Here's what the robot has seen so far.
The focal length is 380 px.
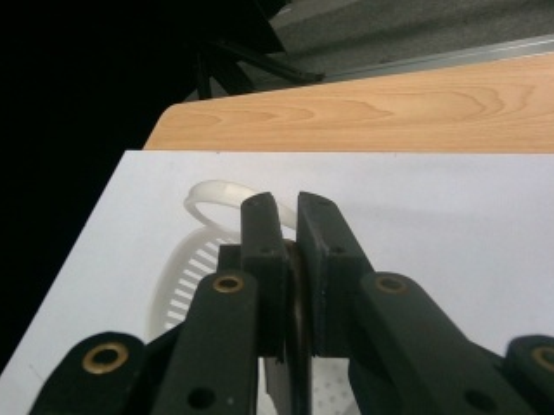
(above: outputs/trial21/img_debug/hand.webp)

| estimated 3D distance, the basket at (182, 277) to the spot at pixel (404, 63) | 120.6 centimeters. |
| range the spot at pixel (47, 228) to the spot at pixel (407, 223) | 111.7 centimeters. |
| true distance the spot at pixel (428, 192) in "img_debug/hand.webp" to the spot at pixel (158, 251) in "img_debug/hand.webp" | 26.6 centimeters. |
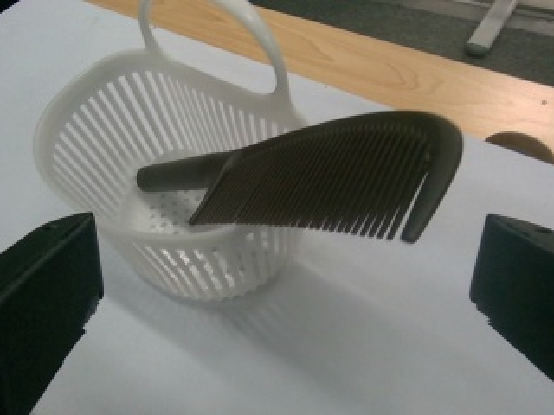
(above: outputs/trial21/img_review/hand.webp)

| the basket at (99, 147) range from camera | 22.2 centimeters. |
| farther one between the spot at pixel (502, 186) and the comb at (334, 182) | The spot at pixel (502, 186). |
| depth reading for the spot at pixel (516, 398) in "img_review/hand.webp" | 19.0 centimeters. |
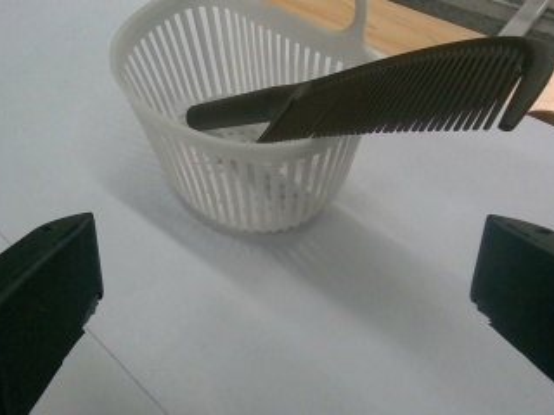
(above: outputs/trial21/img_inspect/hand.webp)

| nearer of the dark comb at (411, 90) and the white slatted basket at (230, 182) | The dark comb. |
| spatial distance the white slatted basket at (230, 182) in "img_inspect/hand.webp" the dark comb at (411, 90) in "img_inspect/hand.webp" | 8.9 centimeters. |
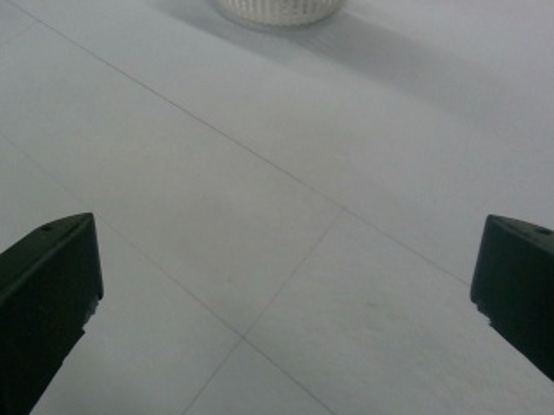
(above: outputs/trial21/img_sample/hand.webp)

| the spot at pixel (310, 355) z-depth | 18.5 centimeters. |
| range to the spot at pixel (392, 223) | 21.9 centimeters. |
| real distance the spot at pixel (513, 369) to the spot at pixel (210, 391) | 14.3 centimeters. |
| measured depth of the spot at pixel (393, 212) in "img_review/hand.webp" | 9.7 centimeters. |
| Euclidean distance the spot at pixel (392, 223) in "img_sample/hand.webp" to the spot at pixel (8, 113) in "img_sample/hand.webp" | 27.4 centimeters. |
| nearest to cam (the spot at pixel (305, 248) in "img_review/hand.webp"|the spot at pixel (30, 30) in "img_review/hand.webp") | The spot at pixel (305, 248) in "img_review/hand.webp". |
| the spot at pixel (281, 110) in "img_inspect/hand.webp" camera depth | 18.6 centimeters. |
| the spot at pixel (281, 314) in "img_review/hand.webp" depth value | 21.7 centimeters. |
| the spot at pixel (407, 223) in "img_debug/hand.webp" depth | 26.0 centimeters. |
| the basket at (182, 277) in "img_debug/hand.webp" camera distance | 23.4 centimeters. |
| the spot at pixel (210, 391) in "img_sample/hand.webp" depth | 17.6 centimeters. |
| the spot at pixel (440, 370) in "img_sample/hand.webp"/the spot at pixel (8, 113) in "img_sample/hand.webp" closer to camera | The spot at pixel (440, 370) in "img_sample/hand.webp". |
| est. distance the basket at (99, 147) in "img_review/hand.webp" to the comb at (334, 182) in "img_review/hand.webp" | 16.6 centimeters. |
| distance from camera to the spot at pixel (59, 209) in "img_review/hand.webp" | 26.6 centimeters. |
